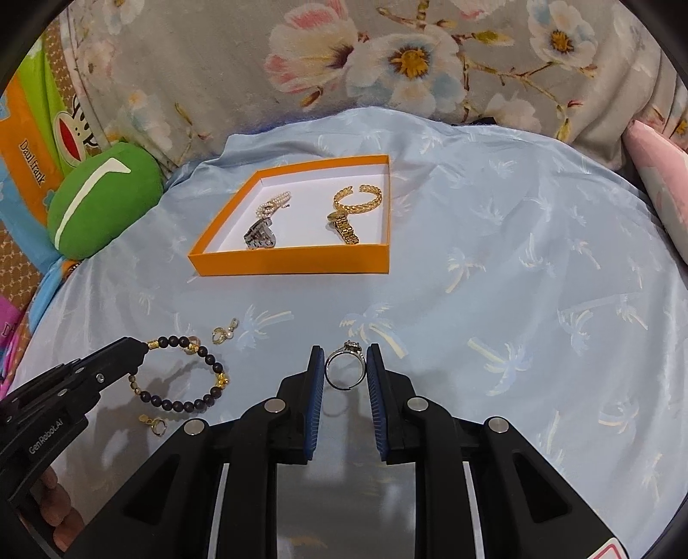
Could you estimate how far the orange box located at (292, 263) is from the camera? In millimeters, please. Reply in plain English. The orange box located at (292, 263) appears at a camera distance of 234 mm.
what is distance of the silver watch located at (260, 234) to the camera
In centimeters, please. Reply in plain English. The silver watch located at (260, 234) sits 27.7 cm from the camera.
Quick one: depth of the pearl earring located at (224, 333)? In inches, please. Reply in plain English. In camera coordinates, the pearl earring located at (224, 333) has a depth of 8.1 in.
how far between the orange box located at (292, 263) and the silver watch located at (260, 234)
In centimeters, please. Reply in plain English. From the orange box located at (292, 263) to the silver watch located at (260, 234) it is 7.3 cm.
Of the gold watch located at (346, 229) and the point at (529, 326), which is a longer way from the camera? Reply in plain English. Checking the gold watch located at (346, 229) against the point at (529, 326), the farther from the camera turns out to be the gold watch located at (346, 229).
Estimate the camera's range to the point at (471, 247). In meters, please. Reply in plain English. Seen from the camera, the point at (471, 247) lies at a depth of 0.231 m.
